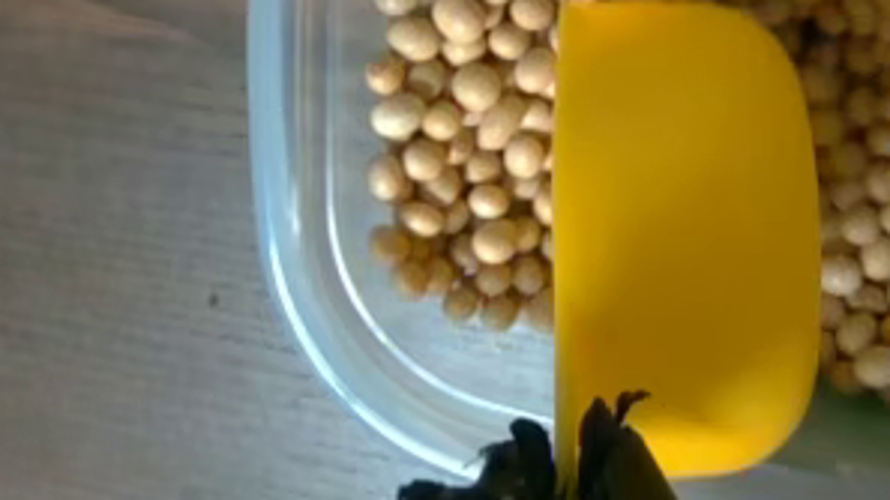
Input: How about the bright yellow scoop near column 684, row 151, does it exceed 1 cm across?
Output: yes
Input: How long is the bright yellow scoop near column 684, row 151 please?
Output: The length of the bright yellow scoop near column 684, row 151 is about 5.9 cm.
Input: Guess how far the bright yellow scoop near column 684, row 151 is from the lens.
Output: The bright yellow scoop near column 684, row 151 lies at roughly 11.9 cm from the camera.
